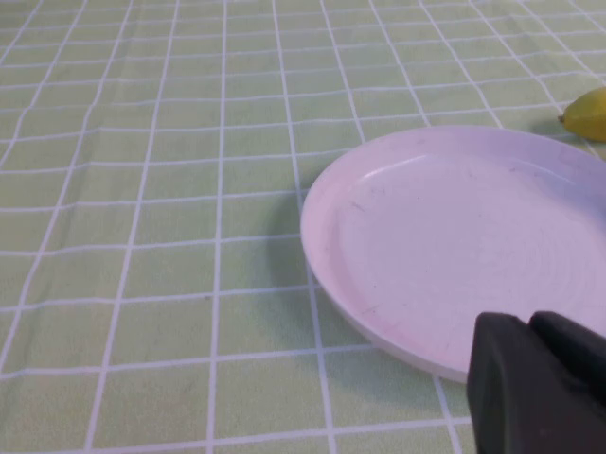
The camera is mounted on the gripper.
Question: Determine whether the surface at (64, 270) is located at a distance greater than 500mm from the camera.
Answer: nope

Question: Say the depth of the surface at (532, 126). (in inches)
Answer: Estimated at 15.6in.

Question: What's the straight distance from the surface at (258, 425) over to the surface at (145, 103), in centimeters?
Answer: 28.3cm or so.

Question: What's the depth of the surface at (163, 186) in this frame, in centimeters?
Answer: It's about 35.5cm away.

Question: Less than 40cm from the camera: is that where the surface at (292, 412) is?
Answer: yep

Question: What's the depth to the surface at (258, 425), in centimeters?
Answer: 23.4cm or so.

